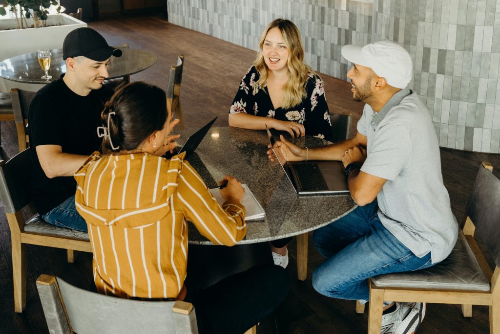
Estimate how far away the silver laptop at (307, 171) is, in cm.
199.6
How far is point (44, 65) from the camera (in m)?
3.49
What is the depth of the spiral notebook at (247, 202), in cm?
177.4
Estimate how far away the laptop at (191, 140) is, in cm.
203.3
